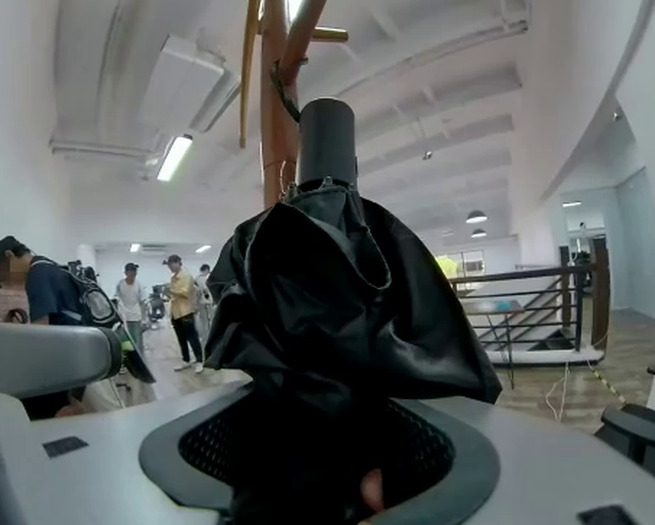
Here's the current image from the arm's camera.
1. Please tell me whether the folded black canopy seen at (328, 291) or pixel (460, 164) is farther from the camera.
Pixel (460, 164) is the more distant one.
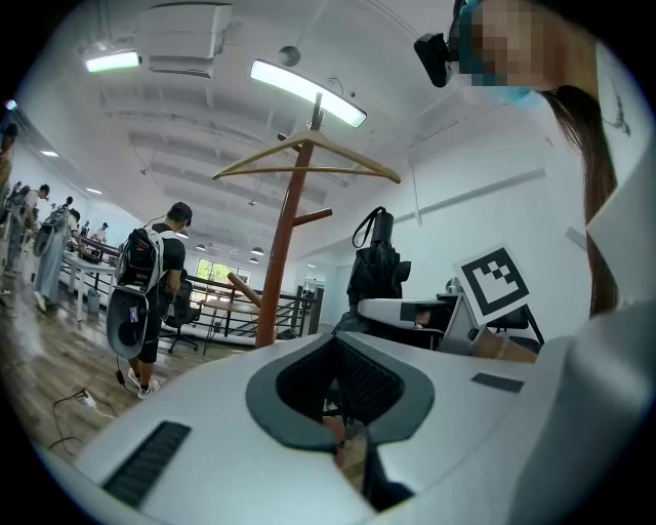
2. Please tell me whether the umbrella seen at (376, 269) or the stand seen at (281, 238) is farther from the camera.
The stand is the more distant one.
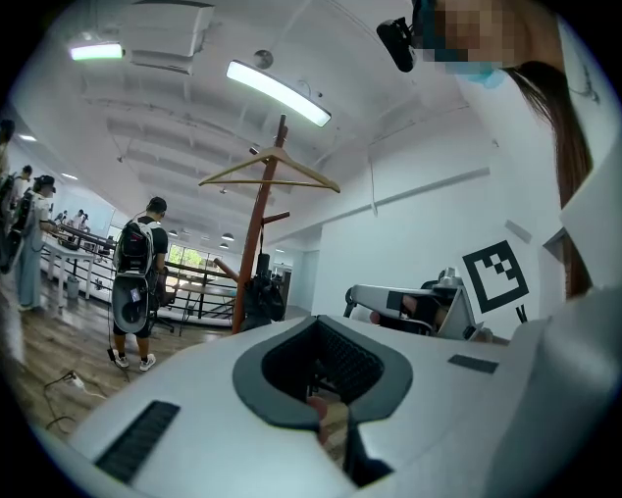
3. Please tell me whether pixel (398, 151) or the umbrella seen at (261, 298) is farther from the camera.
Pixel (398, 151) is the more distant one.
